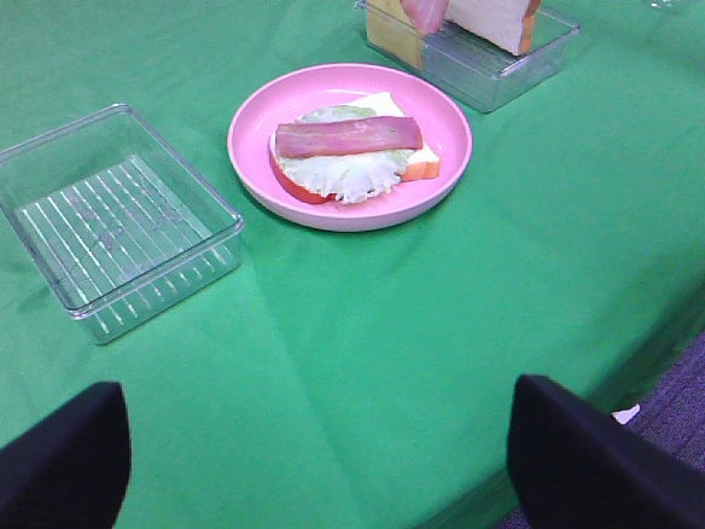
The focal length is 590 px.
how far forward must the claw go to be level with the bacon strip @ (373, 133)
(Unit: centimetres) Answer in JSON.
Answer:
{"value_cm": 41.9}
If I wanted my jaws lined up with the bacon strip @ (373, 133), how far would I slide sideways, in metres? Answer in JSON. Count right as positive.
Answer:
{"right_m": 0.055}
